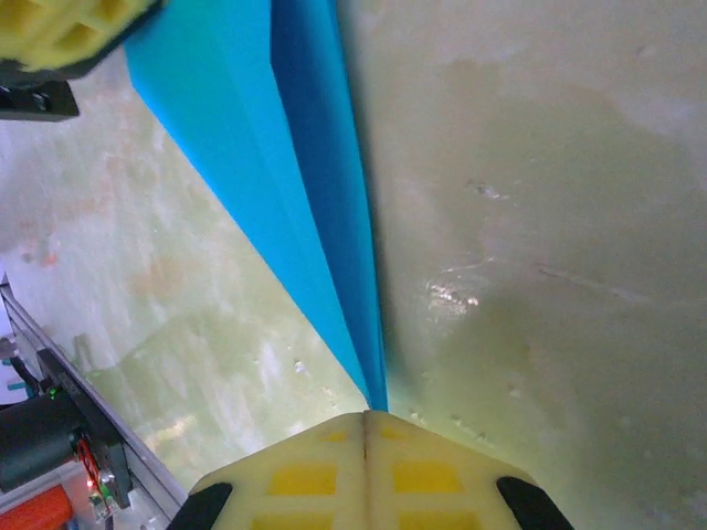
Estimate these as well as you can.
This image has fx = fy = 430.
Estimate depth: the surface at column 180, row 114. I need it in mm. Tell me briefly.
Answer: That's 122 mm.
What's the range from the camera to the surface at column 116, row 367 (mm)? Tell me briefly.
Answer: 262 mm.
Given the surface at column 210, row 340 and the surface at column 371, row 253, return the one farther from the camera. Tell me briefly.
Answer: That's the surface at column 210, row 340.
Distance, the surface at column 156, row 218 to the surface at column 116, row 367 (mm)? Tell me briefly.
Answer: The distance is about 147 mm.
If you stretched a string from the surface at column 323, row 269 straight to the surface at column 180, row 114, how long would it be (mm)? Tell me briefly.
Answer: Best guess: 68 mm.
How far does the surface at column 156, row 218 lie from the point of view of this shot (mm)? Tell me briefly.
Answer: 162 mm.
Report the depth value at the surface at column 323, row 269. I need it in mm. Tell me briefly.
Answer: Looks like 92 mm.
